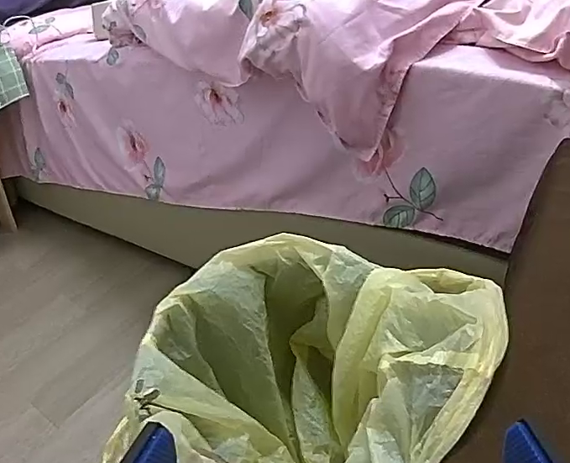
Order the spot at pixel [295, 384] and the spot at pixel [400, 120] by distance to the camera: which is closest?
spot at pixel [295, 384]

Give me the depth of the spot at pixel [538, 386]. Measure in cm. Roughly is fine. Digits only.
25

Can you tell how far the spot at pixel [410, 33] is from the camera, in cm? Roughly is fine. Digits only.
66

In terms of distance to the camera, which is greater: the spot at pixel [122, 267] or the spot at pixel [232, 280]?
spot at pixel [122, 267]

